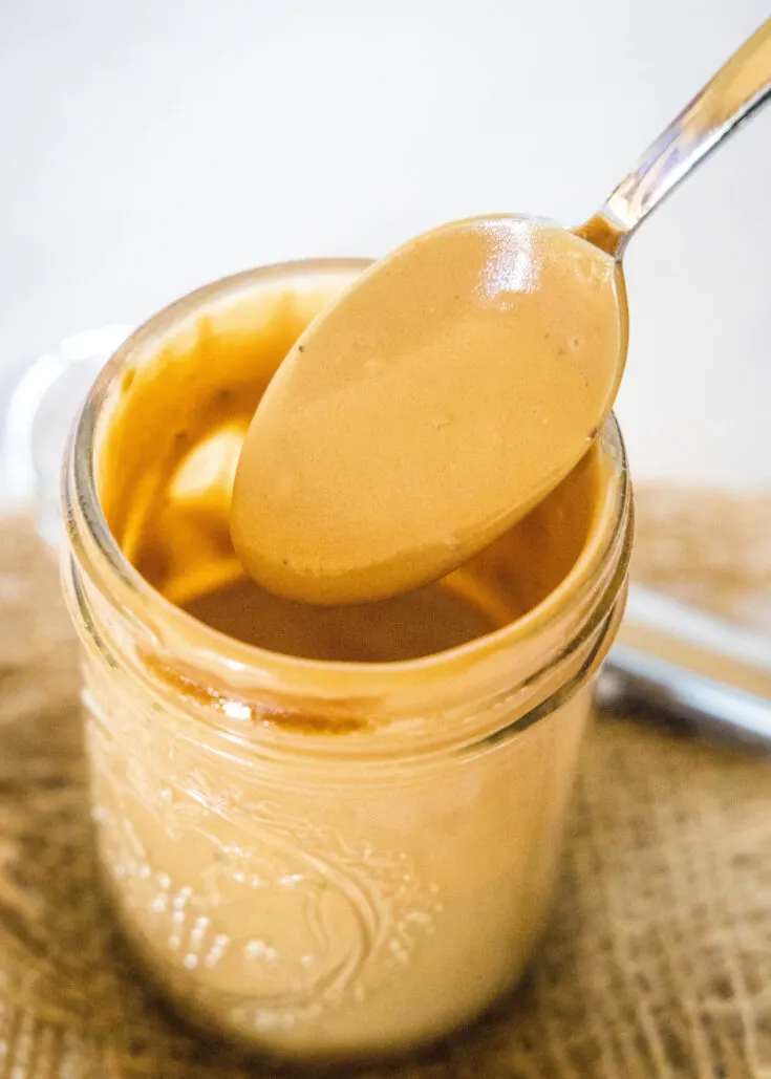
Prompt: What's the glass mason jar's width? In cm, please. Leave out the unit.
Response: 7.1

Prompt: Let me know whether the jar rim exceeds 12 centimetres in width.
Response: no

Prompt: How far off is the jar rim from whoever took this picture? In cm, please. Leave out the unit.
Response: 21.6

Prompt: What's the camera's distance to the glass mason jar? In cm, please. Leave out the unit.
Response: 22.2

